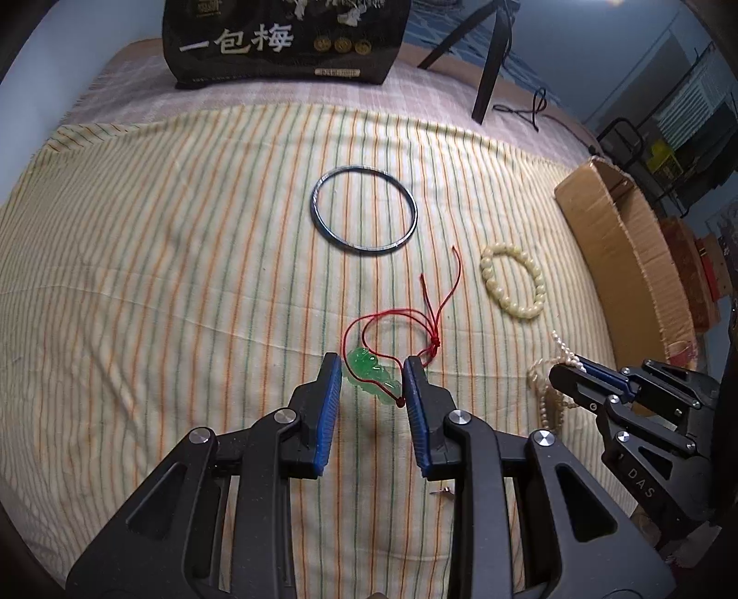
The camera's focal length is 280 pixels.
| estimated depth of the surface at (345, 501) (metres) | 0.11 |
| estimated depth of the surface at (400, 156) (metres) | 0.20 |
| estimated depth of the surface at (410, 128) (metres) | 0.22 |
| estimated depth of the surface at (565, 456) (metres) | 0.05 |
